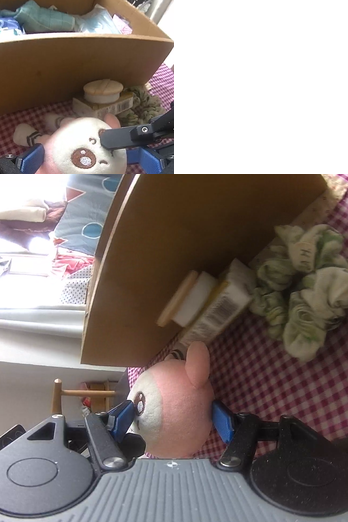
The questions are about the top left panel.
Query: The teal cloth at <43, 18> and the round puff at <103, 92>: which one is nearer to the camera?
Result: the round puff
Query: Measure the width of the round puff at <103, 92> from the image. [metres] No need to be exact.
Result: 0.03 m
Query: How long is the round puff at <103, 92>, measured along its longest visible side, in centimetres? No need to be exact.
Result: 5 cm
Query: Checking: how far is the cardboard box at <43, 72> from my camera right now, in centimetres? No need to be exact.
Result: 18 cm
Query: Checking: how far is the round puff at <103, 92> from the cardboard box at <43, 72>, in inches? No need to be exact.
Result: 3 in
